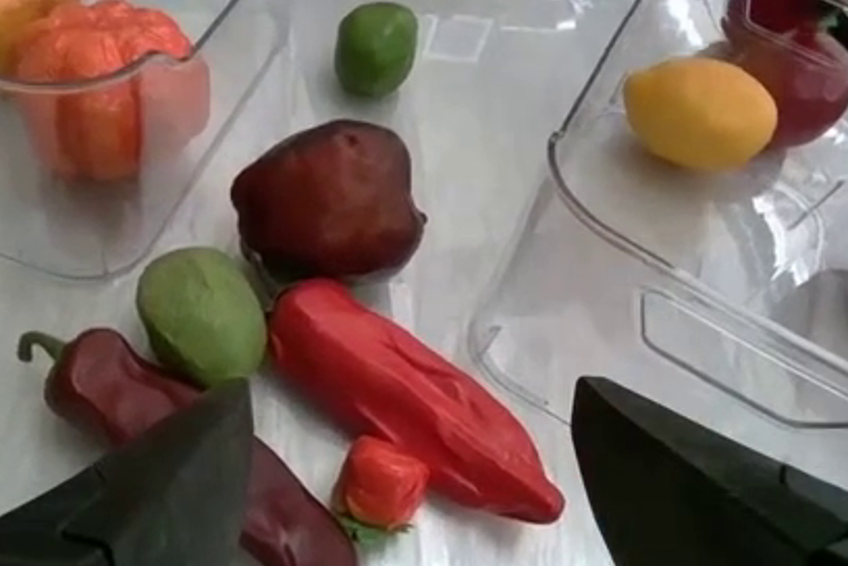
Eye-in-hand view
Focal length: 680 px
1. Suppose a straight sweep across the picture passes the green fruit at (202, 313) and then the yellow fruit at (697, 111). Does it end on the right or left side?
Right.
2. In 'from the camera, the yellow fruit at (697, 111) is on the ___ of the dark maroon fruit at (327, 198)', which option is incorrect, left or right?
Left.
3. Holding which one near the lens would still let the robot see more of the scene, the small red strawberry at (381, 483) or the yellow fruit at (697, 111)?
The small red strawberry.
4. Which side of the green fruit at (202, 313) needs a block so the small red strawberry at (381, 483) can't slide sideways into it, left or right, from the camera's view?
Right.
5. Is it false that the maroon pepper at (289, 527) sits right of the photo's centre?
Yes.
